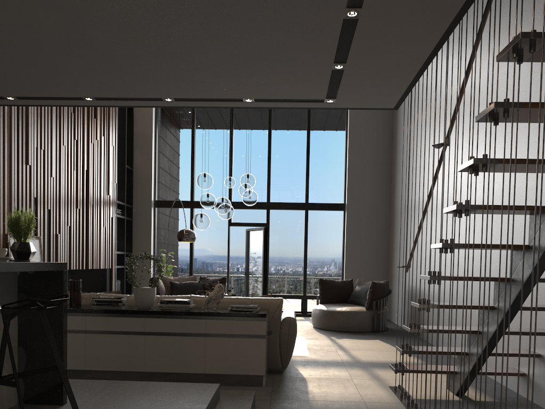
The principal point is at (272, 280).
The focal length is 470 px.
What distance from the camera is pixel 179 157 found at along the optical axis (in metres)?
10.5

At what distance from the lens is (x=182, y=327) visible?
4.41 m

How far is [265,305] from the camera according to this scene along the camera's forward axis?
479cm

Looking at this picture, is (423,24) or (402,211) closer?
(423,24)

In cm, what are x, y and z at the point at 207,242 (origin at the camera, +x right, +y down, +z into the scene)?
(-148, -87, 1055)

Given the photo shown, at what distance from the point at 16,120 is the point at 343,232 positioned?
22.0ft

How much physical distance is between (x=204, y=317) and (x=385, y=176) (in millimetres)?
6968

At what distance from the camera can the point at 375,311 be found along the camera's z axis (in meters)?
8.14

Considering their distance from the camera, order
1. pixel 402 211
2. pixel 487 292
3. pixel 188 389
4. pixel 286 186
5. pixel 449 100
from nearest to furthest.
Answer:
pixel 188 389, pixel 487 292, pixel 449 100, pixel 402 211, pixel 286 186

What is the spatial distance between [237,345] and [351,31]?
9.04ft

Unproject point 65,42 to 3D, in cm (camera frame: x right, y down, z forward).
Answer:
(-141, -162, 317)

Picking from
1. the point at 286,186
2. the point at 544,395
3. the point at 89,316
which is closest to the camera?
the point at 544,395

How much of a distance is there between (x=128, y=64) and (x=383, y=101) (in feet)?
7.22

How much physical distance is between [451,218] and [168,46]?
4457 mm

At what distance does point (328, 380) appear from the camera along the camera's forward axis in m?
4.71

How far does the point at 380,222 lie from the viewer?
10.1 m

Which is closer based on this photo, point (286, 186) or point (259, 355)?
point (259, 355)

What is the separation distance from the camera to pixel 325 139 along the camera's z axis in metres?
10.4

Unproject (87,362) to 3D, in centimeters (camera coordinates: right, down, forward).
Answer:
(-177, 78, 446)

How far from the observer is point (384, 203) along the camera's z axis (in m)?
10.1

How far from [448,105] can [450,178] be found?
1.05 meters

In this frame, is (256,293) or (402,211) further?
(256,293)

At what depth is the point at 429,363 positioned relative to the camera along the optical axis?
18.4ft
